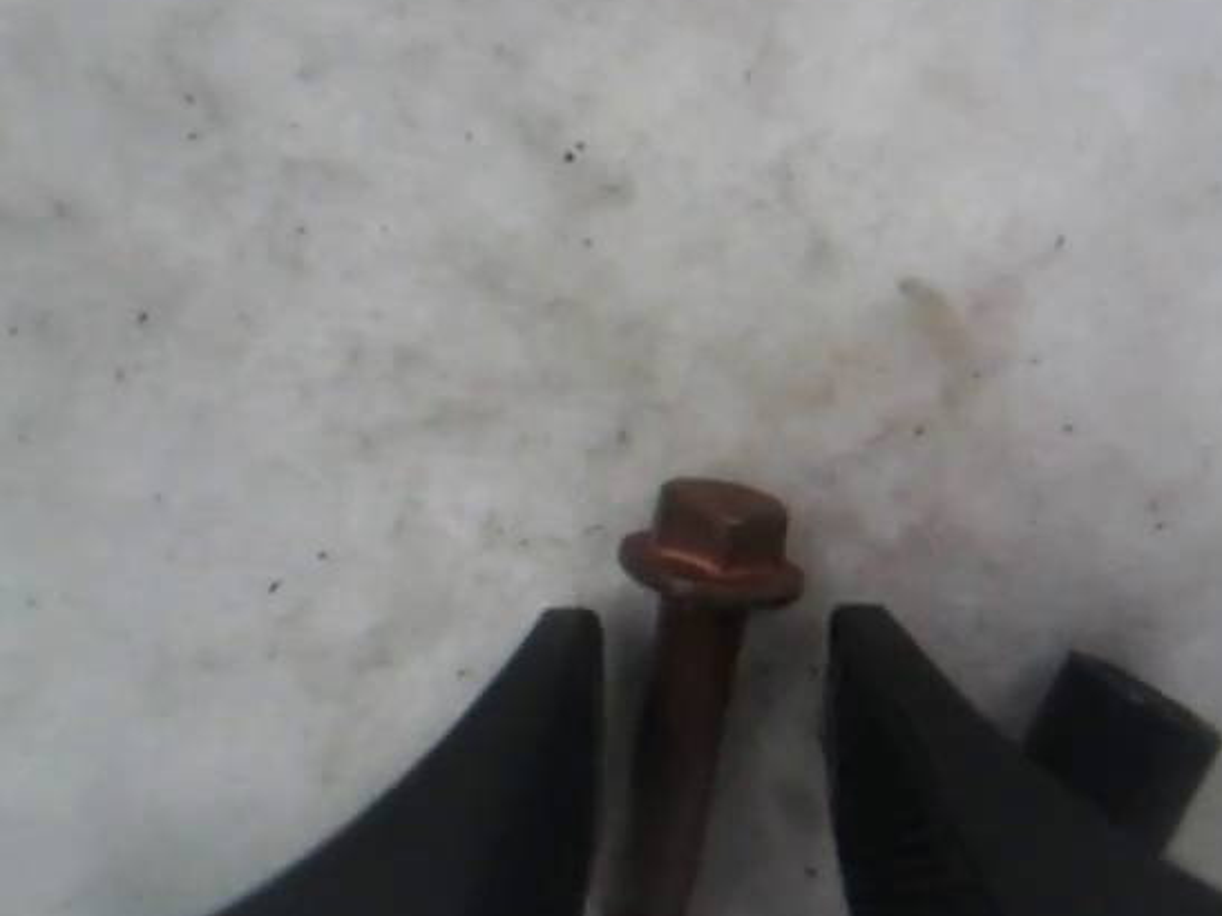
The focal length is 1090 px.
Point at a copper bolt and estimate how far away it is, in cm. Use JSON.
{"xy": [689, 724], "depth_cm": 11.8}
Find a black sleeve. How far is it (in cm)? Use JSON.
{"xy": [1122, 740], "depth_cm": 11.5}
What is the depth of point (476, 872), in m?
0.070
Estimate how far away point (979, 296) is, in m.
0.127
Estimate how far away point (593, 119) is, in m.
0.124
